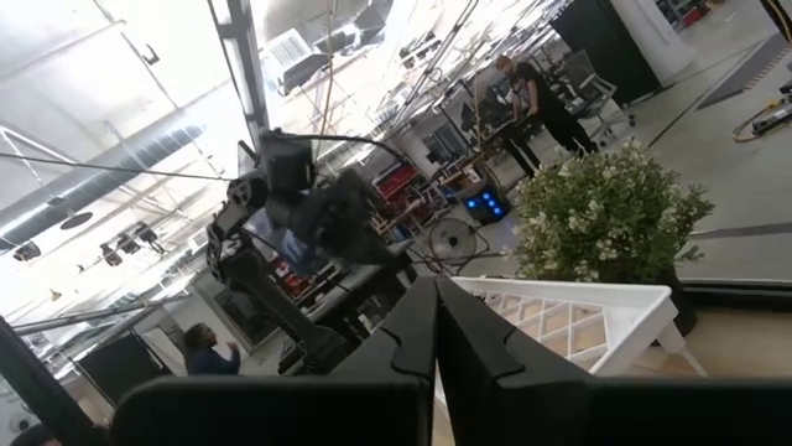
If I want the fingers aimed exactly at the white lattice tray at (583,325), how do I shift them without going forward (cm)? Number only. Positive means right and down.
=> +12.0, +10.7
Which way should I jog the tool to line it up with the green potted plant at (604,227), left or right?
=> right
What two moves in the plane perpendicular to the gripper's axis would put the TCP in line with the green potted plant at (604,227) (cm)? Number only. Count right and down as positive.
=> +17.5, +7.1
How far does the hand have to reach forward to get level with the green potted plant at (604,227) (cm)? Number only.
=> 23.9
